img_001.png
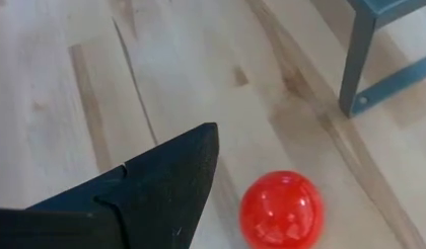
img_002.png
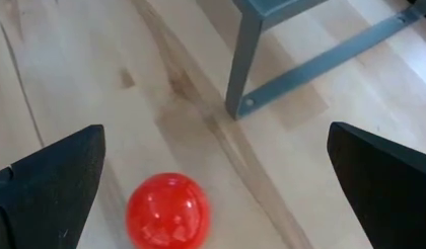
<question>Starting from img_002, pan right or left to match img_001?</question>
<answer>Left.</answer>
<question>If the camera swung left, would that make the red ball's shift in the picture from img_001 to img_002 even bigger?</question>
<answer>No.</answer>
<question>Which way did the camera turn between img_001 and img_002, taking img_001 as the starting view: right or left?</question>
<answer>Right.</answer>
